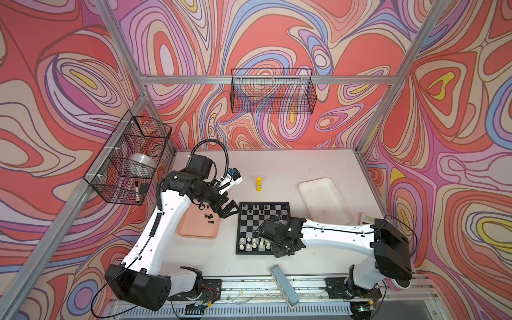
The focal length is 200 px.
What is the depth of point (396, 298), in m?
0.737
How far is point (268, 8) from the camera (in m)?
0.744
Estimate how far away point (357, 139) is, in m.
1.239
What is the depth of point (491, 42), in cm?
56.1
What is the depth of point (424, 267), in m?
0.808
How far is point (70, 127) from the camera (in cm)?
58.5
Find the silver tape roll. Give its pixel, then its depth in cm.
(143, 159), 74.8 cm
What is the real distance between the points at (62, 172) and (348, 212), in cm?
107.8
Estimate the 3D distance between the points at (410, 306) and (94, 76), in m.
1.407
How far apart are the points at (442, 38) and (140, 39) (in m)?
1.162
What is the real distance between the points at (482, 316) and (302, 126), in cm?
99.4
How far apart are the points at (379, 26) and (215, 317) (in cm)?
128.0
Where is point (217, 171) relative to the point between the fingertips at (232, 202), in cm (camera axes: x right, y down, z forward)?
-3.7, -11.3, -10.1
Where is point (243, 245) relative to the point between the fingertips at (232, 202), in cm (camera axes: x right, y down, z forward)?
3.2, 20.1, 10.5
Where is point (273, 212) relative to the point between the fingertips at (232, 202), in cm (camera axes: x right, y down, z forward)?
16.7, 9.1, 22.4
